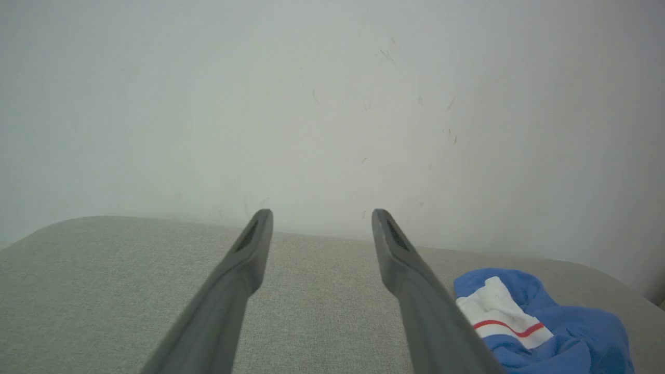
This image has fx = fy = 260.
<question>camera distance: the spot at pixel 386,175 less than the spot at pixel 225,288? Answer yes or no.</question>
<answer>no</answer>
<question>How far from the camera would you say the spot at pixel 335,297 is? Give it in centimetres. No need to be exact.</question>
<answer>around 30cm</answer>
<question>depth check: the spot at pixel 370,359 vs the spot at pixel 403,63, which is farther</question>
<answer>the spot at pixel 403,63</answer>
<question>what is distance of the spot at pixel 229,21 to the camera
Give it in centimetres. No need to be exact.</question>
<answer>around 43cm</answer>
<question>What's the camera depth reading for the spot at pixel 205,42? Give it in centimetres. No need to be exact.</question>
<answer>around 44cm</answer>
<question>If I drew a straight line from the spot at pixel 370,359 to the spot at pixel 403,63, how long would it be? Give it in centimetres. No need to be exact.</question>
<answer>around 46cm</answer>
